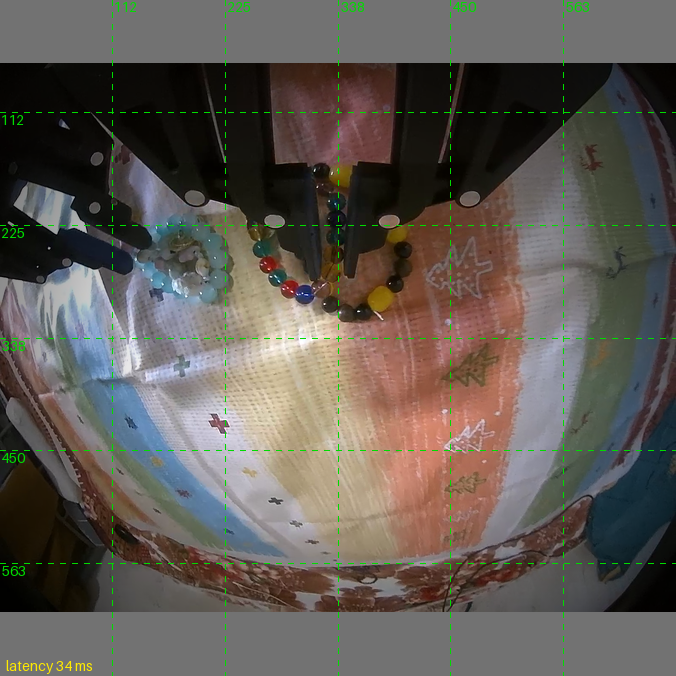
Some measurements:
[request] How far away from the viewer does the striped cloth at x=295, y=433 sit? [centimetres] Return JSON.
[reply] {"answer_cm": 18.1}
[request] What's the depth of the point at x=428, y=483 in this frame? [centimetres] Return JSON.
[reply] {"answer_cm": 19.7}
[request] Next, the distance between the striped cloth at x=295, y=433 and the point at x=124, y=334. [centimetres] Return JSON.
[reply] {"answer_cm": 16.0}
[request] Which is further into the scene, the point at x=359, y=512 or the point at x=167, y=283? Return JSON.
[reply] {"answer": "point at x=359, y=512"}
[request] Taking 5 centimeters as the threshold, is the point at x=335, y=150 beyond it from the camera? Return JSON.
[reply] {"answer": true}
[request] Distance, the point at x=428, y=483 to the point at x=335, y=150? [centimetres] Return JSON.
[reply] {"answer_cm": 26.2}
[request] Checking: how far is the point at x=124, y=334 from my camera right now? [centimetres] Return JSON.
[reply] {"answer_cm": 16.0}
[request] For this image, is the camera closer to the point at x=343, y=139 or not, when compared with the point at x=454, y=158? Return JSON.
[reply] {"answer": false}
